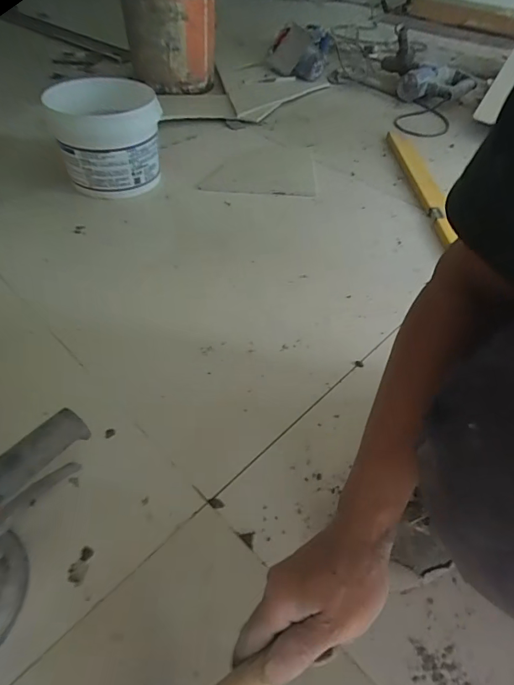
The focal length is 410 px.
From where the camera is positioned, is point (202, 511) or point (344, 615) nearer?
point (344, 615)

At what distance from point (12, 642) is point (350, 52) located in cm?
196.2

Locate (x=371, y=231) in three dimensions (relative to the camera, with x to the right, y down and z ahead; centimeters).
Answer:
(24.5, -23.8, 88.1)

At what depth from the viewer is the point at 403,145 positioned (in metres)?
1.16

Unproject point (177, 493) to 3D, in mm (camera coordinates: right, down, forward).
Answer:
(-94, 178, 485)

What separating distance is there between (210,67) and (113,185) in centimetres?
69.5

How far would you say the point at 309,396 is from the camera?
0.59 metres

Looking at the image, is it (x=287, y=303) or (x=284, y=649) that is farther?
(x=287, y=303)

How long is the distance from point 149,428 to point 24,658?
25.0 centimetres

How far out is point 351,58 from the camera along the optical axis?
5.218 ft

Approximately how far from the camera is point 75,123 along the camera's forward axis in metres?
0.79

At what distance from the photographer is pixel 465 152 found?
3.841 feet

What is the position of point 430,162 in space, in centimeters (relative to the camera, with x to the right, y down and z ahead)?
(47.0, -48.6, 111.0)

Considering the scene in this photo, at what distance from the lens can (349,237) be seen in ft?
2.82

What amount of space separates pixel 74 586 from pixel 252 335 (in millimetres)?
395

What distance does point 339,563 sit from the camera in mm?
292

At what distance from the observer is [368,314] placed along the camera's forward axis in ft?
2.33

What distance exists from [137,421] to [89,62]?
5.211ft

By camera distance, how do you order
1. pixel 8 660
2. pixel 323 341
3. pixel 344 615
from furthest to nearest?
1. pixel 323 341
2. pixel 8 660
3. pixel 344 615

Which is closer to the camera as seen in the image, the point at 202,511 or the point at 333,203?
the point at 202,511

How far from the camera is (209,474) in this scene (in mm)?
503

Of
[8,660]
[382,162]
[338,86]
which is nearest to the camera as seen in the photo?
[8,660]

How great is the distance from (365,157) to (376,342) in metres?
0.71
